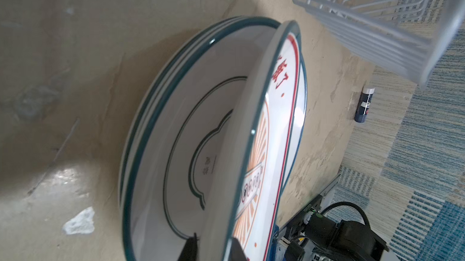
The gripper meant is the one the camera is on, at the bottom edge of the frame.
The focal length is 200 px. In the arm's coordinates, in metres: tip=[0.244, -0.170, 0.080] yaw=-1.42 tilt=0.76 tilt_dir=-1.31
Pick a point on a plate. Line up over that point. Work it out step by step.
Plate: pixel (247, 223)
Where the gripper would land: (163, 204)
Error right in the image: about 0.062 m
Error up in the image: about -0.044 m
Image right, in the arm's axes = (cos(yaw), sin(yaw)) = (cos(-1.42), sin(-1.42)) = (0.150, -0.989)
Image up, in the arm's axes = (-sin(yaw), cos(yaw)) = (0.989, 0.150)
Move = error right * image right + error up * image up = 0.062 * (0.150, -0.989) + (-0.044) * (0.989, 0.150) = (-0.034, -0.068) m
Goal = tip + move = (0.244, -0.170) + (-0.034, -0.068) = (0.210, -0.238) m
Length of the move = sqrt((-0.034)^2 + (-0.068)^2) = 0.076 m
Already lined up (within 0.02 m)? 0.076 >= 0.02, so no
